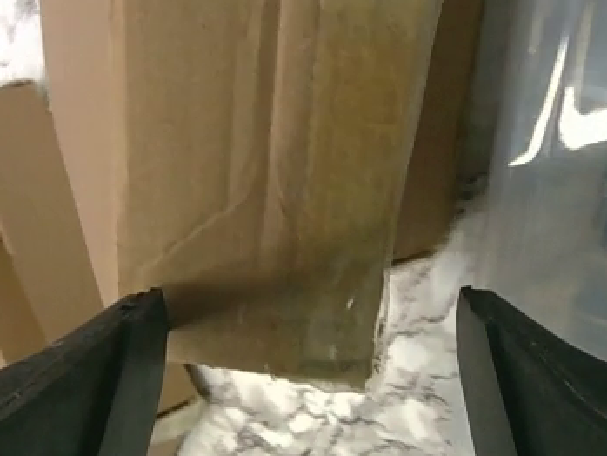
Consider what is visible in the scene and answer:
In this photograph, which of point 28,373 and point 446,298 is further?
point 446,298

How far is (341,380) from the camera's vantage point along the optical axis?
0.16 m

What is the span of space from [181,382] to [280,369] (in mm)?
248

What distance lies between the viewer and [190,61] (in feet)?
0.41

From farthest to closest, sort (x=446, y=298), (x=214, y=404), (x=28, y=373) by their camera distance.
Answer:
(x=214, y=404) > (x=446, y=298) > (x=28, y=373)

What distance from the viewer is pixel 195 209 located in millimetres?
140

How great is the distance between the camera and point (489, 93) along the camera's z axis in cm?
19.1

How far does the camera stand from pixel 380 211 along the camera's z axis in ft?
0.44

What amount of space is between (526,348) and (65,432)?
2.66 inches

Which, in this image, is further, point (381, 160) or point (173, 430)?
point (173, 430)

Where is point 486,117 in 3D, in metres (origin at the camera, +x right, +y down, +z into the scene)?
(0.053, -0.032, 0.195)

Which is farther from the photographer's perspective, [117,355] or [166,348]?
[166,348]

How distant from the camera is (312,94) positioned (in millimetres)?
124

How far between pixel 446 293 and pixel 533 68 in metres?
0.08

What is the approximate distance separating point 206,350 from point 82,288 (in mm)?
271

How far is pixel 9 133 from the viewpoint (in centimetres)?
45.2

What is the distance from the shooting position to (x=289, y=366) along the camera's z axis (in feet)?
0.51

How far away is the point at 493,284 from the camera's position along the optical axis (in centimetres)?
20.9

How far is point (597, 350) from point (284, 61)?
0.393ft

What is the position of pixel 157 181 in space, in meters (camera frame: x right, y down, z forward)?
(-0.029, -0.009, 0.139)

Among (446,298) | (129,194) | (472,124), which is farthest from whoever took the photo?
(446,298)

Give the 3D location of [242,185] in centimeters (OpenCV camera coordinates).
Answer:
(-1.2, -0.8, 13.6)

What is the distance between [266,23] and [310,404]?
22.8 cm
